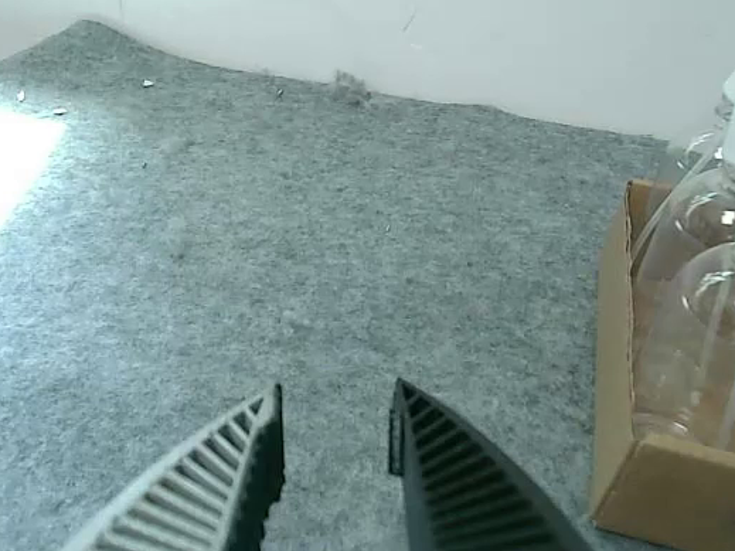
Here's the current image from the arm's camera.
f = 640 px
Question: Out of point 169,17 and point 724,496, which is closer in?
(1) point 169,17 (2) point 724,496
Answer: (2)

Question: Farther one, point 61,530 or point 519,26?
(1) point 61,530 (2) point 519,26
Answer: (2)

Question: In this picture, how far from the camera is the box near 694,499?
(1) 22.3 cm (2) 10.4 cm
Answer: (1)

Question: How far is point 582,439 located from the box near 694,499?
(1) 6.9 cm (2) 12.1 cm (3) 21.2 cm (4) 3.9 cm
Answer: (1)

